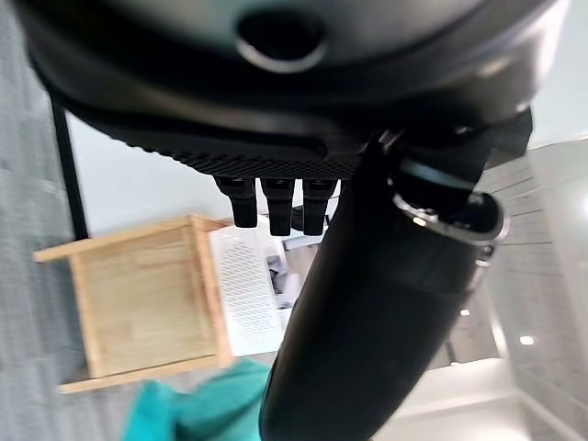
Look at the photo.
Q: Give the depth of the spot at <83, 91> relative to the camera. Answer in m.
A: Approximately 0.059m.
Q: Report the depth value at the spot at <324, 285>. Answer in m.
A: Its depth is about 0.081m.
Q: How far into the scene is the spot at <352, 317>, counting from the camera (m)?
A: Close to 0.079m.
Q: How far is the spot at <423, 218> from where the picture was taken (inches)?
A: The camera is 2.6in from the spot at <423, 218>.
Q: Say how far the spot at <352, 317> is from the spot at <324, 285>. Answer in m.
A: roughly 0.012m
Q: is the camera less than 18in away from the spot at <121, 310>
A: no
